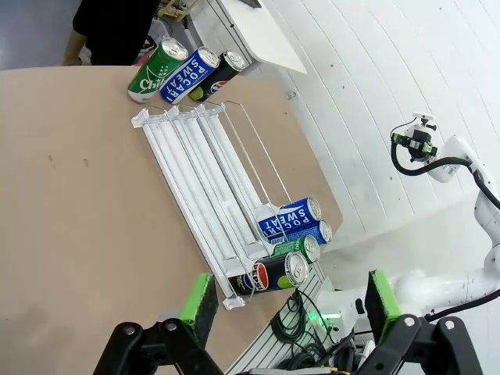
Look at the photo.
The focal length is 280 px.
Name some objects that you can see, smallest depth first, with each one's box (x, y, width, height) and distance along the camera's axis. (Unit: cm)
1. green soda can: [128, 37, 60, 66], 40.2 cm
2. black soda can: [228, 252, 81, 44], 41.0 cm
3. green soda can: [273, 235, 47, 29], 47.8 cm
4. blue soda can: [160, 47, 60, 57], 49.8 cm
5. black soda can: [189, 49, 57, 53], 53.6 cm
6. blue soda can: [268, 220, 65, 25], 53.8 cm
7. blue soda can: [259, 197, 62, 41], 53.9 cm
8. white wire can rack: [132, 102, 159, 207], 54.6 cm

